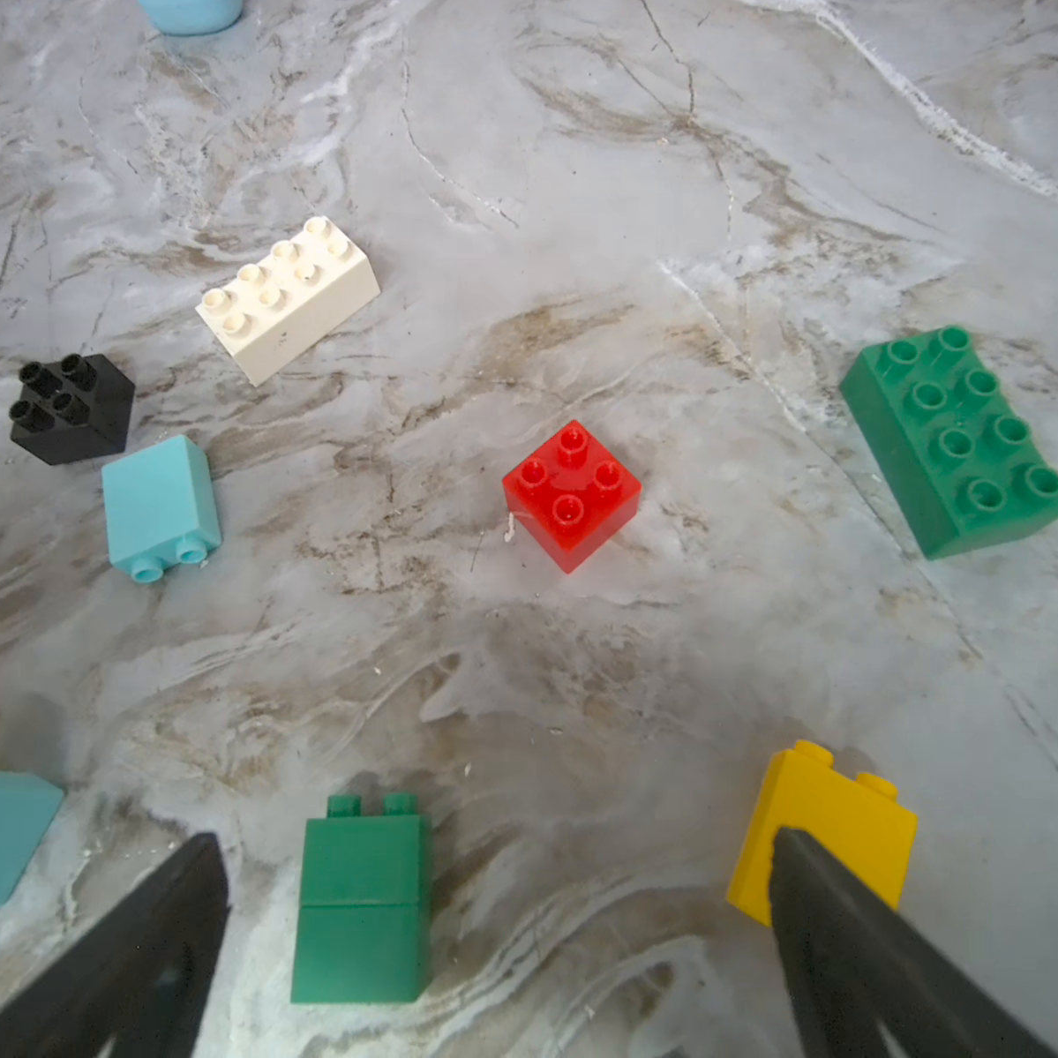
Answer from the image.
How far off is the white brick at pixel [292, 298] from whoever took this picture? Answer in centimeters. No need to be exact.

Close to 23 cm.

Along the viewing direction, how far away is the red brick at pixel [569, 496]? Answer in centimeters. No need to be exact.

The depth is 18 cm.

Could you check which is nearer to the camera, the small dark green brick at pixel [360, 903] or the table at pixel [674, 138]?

It looks like the small dark green brick is nearer.

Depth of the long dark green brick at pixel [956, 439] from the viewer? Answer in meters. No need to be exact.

The depth is 0.17 m.

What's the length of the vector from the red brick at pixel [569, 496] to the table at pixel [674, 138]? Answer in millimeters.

Roughly 186 mm in a straight line.

